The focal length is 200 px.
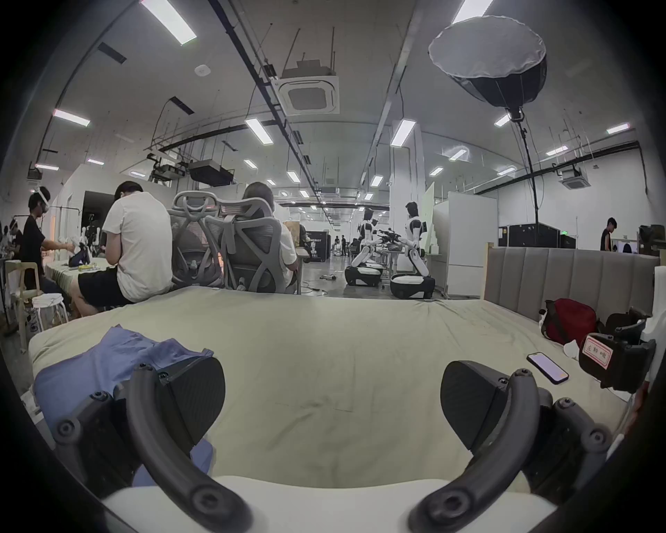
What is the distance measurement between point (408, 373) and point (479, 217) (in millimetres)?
3340

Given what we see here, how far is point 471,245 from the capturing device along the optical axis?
8.902 ft

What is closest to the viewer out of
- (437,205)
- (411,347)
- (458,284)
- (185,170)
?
(411,347)

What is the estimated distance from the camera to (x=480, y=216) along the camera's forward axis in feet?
8.609

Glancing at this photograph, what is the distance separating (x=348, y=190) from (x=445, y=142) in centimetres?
429.0

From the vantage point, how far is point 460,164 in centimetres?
582.2

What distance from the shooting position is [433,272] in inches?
136.80

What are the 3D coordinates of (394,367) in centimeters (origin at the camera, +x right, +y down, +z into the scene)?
(14.9, 24.5, 42.6)

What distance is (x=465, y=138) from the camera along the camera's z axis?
16.145 feet

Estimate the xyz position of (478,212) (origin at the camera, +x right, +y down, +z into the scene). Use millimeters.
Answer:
(2406, -912, 2625)

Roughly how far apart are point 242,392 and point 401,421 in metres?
0.297

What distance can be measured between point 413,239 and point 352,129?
196.99 inches

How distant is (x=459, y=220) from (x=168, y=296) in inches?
142.85

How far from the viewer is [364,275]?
12.290 ft

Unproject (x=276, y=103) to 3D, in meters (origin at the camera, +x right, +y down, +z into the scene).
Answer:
(-1.168, -3.381, 3.047)

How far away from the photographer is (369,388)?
355mm

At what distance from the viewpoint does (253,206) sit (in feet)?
3.063

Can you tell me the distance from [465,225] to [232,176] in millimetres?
7500

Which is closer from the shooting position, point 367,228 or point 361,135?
point 367,228

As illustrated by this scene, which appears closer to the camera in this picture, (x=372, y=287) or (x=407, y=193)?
(x=372, y=287)

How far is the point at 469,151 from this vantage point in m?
5.383

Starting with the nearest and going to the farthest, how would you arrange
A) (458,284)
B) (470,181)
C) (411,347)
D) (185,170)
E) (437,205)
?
(411,347), (458,284), (437,205), (185,170), (470,181)

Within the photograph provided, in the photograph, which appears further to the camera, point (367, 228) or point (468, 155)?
point (468, 155)
